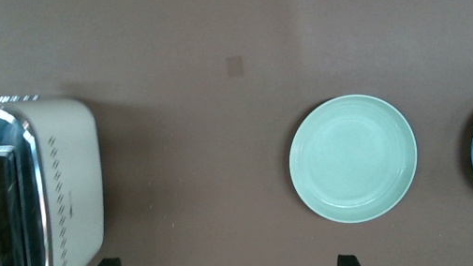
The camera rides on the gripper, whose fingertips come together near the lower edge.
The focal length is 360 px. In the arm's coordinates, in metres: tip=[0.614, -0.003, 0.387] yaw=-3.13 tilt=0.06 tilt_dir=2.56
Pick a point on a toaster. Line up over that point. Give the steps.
Toaster: at (28, 227)
Going straight down, the gripper lands at: (235, 136)
Offset right in the image: about -0.217 m
Offset up in the image: about -0.062 m
Image right, in the arm's axes = (cos(yaw), sin(yaw)) = (cos(-3.13), sin(-3.13)) = (-1.000, -0.012)
Image up, in the arm's axes = (-sin(yaw), cos(yaw)) = (0.012, -1.000)
Move = offset right * image right + offset up * image up = -0.217 * (-1.000, -0.012) + (-0.062) * (0.012, -1.000) = (0.216, 0.065) m
Target = tip + move = (0.614, -0.003) + (0.216, 0.065) = (0.830, 0.062) m
Length of the move = sqrt(0.216^2 + 0.065^2) = 0.226 m
Lined up before moving (within 0.02 m)? 0.226 >= 0.02, so no
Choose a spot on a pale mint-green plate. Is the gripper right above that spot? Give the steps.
Pale mint-green plate: at (352, 155)
Going straight down, the gripper lands at: (235, 136)
Offset right in the image: about 0.182 m
Offset up in the image: about -0.033 m
Image right, in the arm's axes = (cos(yaw), sin(yaw)) = (cos(-3.13), sin(-3.13)) = (-1.000, -0.012)
Image up, in the arm's axes = (-sin(yaw), cos(yaw)) = (0.012, -1.000)
Move = offset right * image right + offset up * image up = 0.182 * (-1.000, -0.012) + (-0.033) * (0.012, -1.000) = (-0.182, 0.031) m
Target = tip + move = (0.614, -0.003) + (-0.182, 0.031) = (0.432, 0.028) m
Length of the move = sqrt((-0.182)^2 + 0.031^2) = 0.185 m
Lined up (within 0.02 m)? 0.185 >= 0.02, so no
